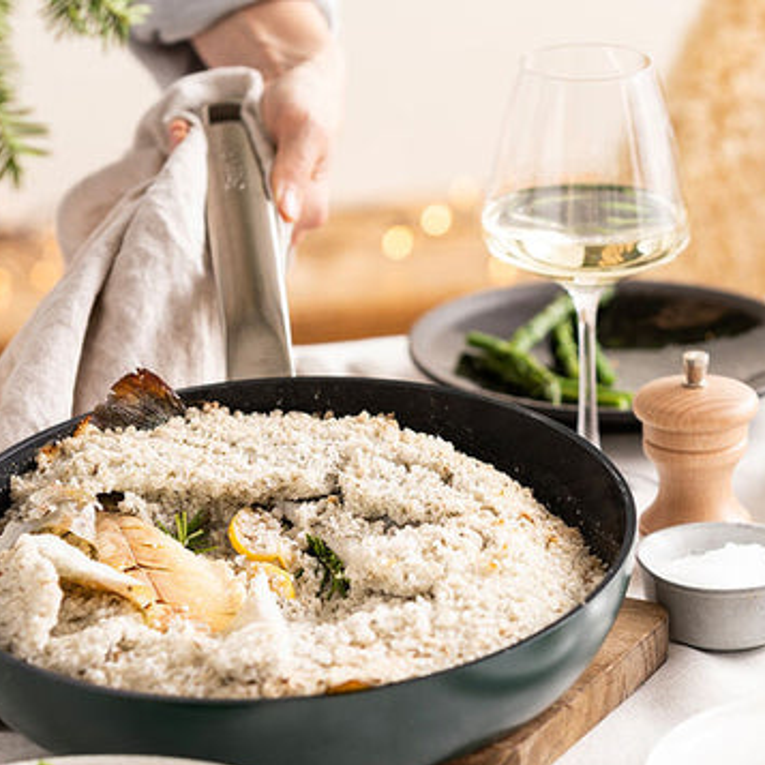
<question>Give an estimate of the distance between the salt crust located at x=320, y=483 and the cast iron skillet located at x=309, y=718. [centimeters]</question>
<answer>17 centimeters</answer>
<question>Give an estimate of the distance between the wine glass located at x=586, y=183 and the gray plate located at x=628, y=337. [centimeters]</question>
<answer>25 centimeters</answer>
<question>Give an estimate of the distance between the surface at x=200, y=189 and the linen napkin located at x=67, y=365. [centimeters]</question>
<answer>13 centimeters</answer>
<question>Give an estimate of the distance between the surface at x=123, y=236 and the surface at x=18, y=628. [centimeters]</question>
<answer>33 centimeters</answer>
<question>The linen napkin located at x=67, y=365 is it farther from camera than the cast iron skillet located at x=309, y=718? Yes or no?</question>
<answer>yes</answer>
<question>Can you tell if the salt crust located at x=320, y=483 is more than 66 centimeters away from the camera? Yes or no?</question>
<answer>yes</answer>
